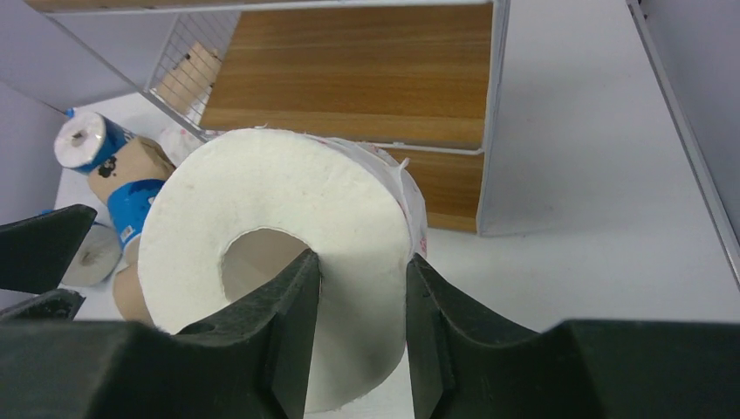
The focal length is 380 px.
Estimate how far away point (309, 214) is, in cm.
13.2
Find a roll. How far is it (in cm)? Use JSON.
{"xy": [93, 137], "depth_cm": 65.2}
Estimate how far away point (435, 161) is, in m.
0.570
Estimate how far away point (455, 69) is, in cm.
33.2
